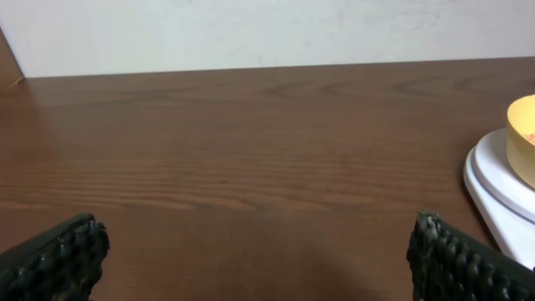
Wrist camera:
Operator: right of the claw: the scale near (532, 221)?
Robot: yes
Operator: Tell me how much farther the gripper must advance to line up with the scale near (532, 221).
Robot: 12.1 cm
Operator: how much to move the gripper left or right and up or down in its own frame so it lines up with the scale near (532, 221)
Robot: right: 21.2 cm / down: 11.0 cm
